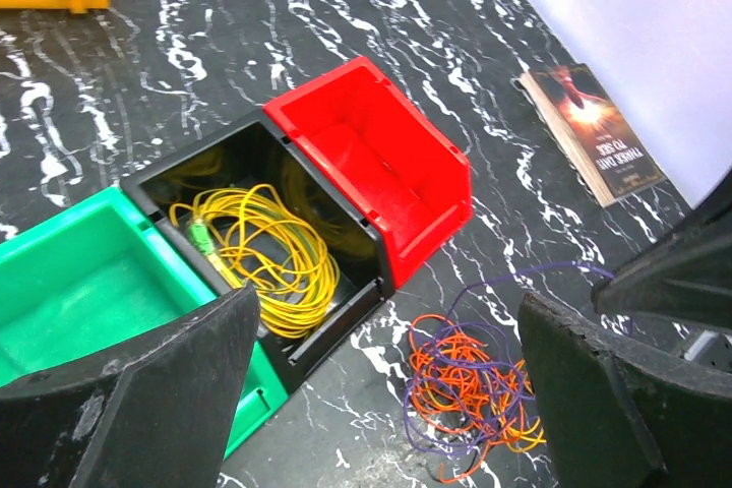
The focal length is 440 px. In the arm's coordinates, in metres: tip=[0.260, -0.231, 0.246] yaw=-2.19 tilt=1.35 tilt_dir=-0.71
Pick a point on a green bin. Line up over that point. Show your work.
Green bin: pixel (61, 294)
Spot straight below the gripper: (291, 384)
Offset right in the picture ~ -0.164 m
Offset up in the picture ~ 0.058 m
Picture right, in the arm's axes = (cos(yaw), sin(yaw)) = (cos(-2.19), sin(-2.19)) = (-0.580, -0.814)
Picture up, in the arm's axes = (-sin(yaw), cos(yaw)) = (0.814, -0.580)
Move = offset right * picture right + offset up * picture up = -0.164 * (-0.580, -0.814) + 0.058 * (0.814, -0.580) = (0.142, 0.100) m
New position = tip + move = (0.260, -0.231) + (0.142, 0.100) = (0.402, -0.131) m
Length of the move = sqrt(0.142**2 + 0.100**2) = 0.174 m
Lined up already (within 0.02 m)? 0.174 >= 0.02, so no
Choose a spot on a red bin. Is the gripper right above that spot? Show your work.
Red bin: pixel (374, 173)
Spot straight below the gripper: (291, 384)
Offset right in the picture ~ 0.068 m
Offset up in the picture ~ 0.218 m
Picture right, in the arm's axes = (cos(yaw), sin(yaw)) = (cos(-2.19), sin(-2.19)) = (-0.580, -0.814)
Picture up, in the arm's axes = (-sin(yaw), cos(yaw)) = (0.814, -0.580)
Move = offset right * picture right + offset up * picture up = 0.068 * (-0.580, -0.814) + 0.218 * (0.814, -0.580) = (0.138, -0.182) m
New position = tip + move = (0.260, -0.231) + (0.138, -0.182) = (0.398, -0.413) m
Length of the move = sqrt(0.138**2 + (-0.182)**2) = 0.228 m
Lined up (within 0.02 m)? 0.228 >= 0.02, so no
